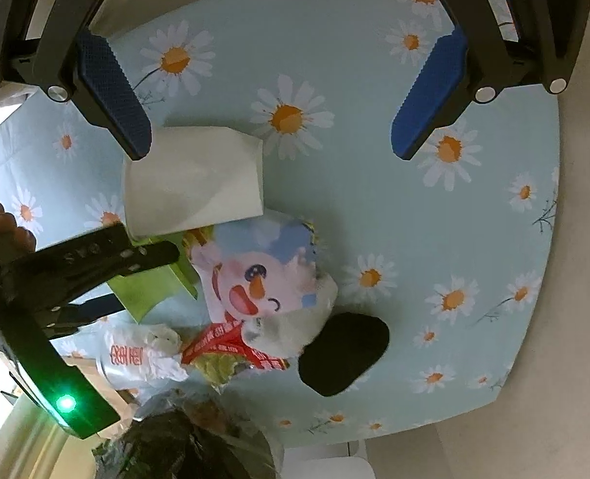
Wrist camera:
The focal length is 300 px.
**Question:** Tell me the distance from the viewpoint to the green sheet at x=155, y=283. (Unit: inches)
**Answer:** The camera is 10.2 in from the green sheet at x=155, y=283.

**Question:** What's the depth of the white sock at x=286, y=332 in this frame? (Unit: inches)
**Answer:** The depth is 8.6 in.

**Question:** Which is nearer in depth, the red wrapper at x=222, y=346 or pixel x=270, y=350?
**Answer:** pixel x=270, y=350

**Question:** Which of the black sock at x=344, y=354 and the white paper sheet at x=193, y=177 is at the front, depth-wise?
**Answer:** Going with the white paper sheet.

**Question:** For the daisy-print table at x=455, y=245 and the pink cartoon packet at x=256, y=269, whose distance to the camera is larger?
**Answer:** The daisy-print table, I'd say.

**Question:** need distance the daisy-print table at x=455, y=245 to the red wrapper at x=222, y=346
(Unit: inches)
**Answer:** Best guess: 9.9 in.

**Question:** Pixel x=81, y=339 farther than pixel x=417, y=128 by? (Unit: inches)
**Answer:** My estimate is 8.9 in.

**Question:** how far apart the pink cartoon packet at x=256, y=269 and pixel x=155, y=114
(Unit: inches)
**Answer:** It comes to 5.7 in.

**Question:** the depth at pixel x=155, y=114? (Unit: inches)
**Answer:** About 7.9 in.

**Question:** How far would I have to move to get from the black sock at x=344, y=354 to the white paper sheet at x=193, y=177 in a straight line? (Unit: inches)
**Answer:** My estimate is 7.3 in.

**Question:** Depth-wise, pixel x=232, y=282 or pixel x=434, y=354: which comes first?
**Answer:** Pretty sure it's pixel x=232, y=282.

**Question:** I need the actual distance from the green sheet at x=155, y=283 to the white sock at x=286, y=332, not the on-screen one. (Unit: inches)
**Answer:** Approximately 5.3 in.

